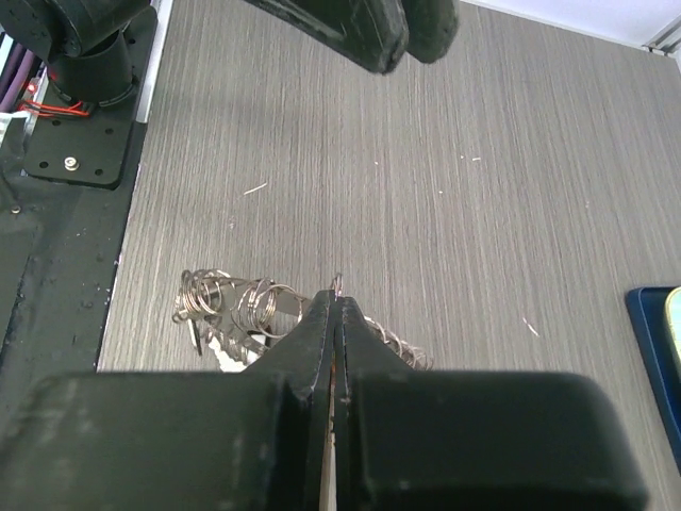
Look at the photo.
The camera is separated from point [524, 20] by 55.6 cm.
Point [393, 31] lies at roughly 10.3 cm from the camera.
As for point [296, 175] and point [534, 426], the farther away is point [296, 175].
